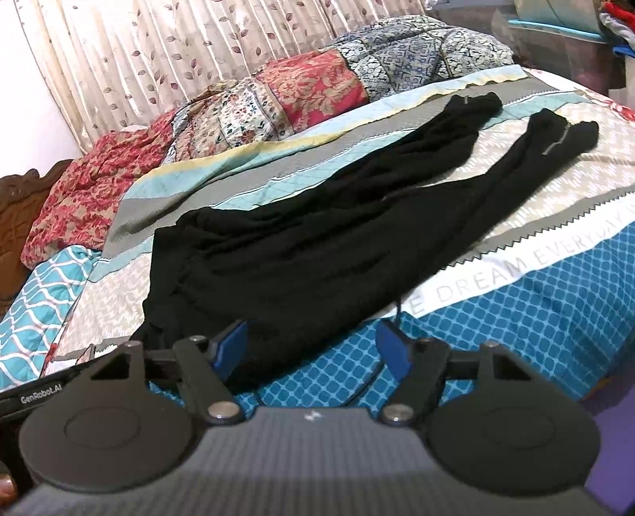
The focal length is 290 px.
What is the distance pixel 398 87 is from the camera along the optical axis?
678mm

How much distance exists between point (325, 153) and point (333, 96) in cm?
21.7

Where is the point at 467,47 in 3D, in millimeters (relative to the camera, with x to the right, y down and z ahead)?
(439, -580, 588)

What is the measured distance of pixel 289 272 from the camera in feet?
1.134

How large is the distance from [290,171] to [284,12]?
101.3cm

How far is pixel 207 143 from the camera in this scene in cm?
74.2

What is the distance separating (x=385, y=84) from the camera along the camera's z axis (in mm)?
676

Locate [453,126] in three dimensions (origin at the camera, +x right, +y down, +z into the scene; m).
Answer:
(0.233, -0.210, 0.413)

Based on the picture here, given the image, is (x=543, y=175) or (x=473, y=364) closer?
(x=473, y=364)

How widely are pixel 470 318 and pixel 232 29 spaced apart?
1428 mm

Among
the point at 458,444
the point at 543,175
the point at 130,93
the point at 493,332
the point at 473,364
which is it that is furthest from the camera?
the point at 130,93

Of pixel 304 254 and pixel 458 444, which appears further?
pixel 304 254

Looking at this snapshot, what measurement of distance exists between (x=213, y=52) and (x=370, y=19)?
0.752 metres

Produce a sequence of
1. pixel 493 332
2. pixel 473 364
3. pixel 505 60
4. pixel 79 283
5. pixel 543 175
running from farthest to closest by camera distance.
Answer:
pixel 79 283, pixel 505 60, pixel 543 175, pixel 493 332, pixel 473 364

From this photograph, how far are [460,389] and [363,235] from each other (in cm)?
20.5

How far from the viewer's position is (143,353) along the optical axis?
78 millimetres

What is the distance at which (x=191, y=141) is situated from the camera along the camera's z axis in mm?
771

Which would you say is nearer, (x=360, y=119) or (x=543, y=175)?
(x=543, y=175)

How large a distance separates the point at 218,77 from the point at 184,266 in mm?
1122

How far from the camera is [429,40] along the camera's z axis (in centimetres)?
63.6

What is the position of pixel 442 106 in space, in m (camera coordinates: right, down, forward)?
(0.289, -0.324, 0.544)

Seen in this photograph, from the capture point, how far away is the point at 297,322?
0.907ft

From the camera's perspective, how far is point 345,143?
580mm
